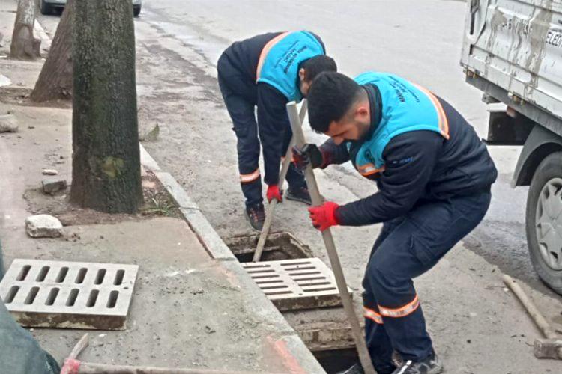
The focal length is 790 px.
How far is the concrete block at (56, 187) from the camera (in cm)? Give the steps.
Opposite edges: (41, 187), (67, 186)
True size ~ 17.5 cm
Apparent size = sqrt((67 - 41)**2 + (187 - 186)**2) = 26 px
Depth = focal length * true size / apparent size = 790 * 17.5 / 26 = 531.7 cm
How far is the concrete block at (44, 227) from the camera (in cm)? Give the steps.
Opposite edges: (25, 227), (63, 227)
True size ~ 22.4 cm
Apparent size = 63 - 25 = 38 px
Depth = focal length * true size / apparent size = 790 * 22.4 / 38 = 465.7 cm
